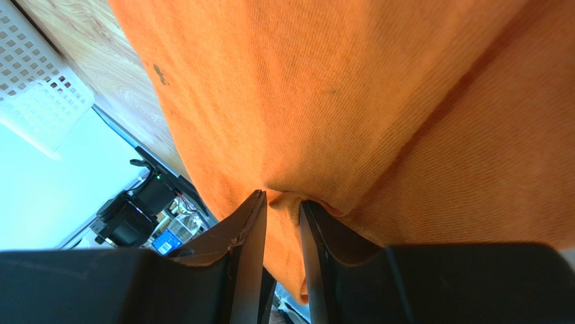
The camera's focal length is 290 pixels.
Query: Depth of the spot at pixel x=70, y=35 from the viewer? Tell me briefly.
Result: Roughly 0.270 meters from the viewpoint.
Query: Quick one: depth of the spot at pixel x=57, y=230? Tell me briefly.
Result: About 0.757 meters.
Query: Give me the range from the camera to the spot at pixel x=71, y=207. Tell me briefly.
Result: Estimated at 0.757 meters.
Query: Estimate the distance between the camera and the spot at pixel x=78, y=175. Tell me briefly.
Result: About 0.730 meters.
